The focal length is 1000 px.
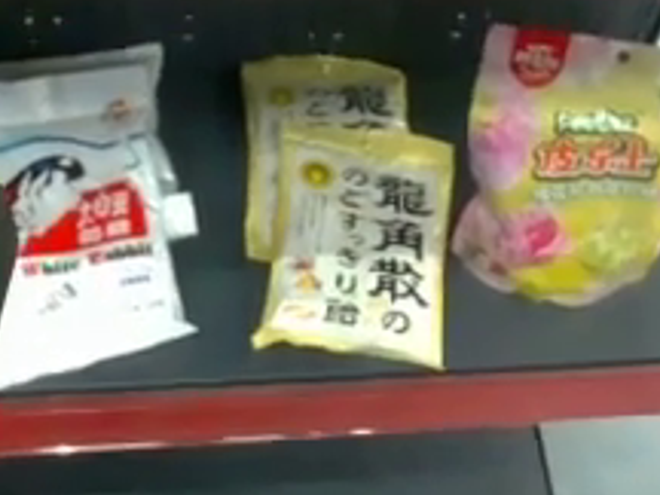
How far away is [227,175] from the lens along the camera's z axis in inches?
30.43

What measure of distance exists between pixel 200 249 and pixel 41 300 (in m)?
0.122

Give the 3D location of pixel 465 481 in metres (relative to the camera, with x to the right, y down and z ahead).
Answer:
(0.149, 0.255, 1.074)

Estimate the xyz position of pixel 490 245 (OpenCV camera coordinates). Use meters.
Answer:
(0.117, 0.001, 0.719)

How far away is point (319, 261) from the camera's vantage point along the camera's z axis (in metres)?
0.711

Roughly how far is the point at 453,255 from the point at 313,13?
0.750ft

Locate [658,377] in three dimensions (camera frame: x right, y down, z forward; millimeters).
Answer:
(243, 97, 733)

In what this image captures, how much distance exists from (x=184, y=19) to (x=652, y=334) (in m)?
0.434

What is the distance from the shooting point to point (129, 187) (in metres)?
0.704

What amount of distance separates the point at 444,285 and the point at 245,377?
16.4 centimetres

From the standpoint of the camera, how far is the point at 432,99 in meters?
0.842

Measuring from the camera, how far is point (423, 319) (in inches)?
27.85

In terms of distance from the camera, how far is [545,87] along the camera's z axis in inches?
24.95

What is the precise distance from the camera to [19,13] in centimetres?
77.5

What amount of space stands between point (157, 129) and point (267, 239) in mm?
140

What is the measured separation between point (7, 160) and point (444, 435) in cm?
60.0

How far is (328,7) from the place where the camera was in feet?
2.657

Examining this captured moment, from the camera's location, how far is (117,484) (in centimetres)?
102.7
